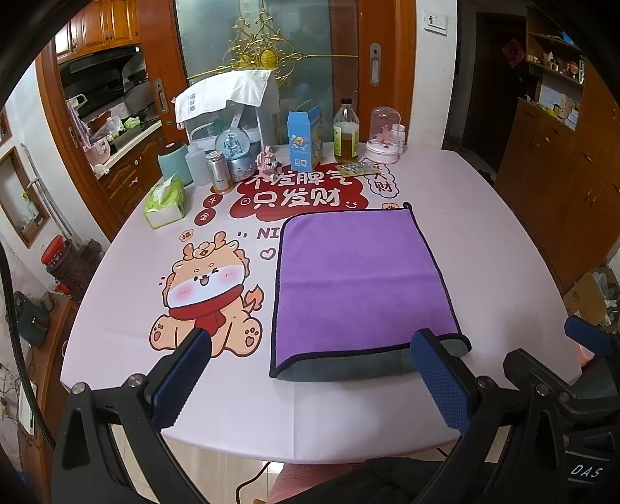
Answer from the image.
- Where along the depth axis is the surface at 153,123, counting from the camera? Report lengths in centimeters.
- ~147.7cm.
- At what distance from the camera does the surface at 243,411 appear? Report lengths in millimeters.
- ~266mm.
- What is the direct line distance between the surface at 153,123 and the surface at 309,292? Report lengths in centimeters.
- ~213.9cm.
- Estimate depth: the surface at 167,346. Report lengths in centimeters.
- ~32.7cm.
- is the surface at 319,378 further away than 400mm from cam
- No.
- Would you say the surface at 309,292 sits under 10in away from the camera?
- No.
